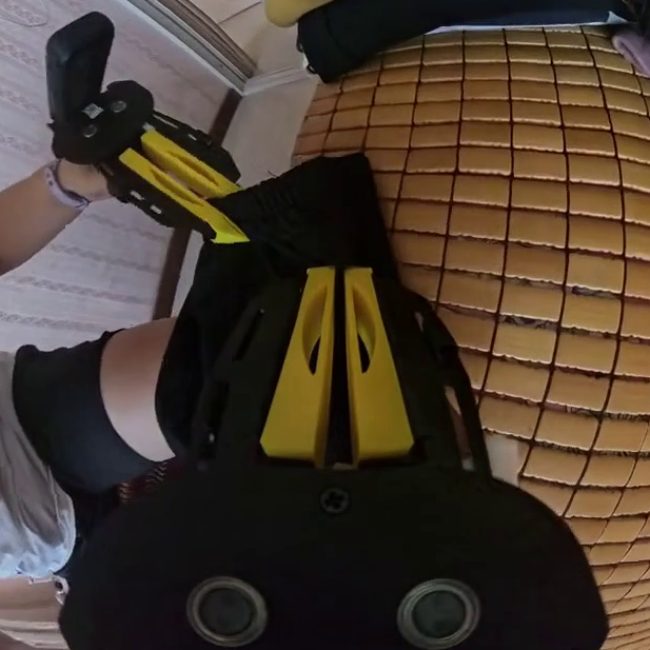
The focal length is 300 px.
Q: At what distance from the camera does pixel (334, 79) appear, in m? A rough figure will do. Digits only.
A: 0.26
Q: When you look at this picture and think about how far things are from the camera, which would you say is nearer, pixel (388, 503) or pixel (355, 81)?
A: pixel (388, 503)
Q: Let me know whether pixel (365, 484) is farther from the camera than 0.1 m.
A: Nope
